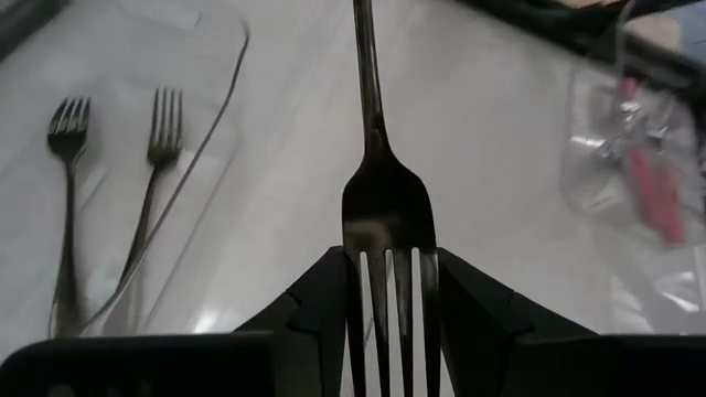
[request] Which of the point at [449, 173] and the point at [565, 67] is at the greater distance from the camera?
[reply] the point at [565, 67]
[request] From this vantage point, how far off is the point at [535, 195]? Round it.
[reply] That's 16 in.
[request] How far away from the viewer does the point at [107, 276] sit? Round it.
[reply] Somewhere near 10 in.
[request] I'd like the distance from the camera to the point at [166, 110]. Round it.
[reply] It's roughly 12 in from the lens.
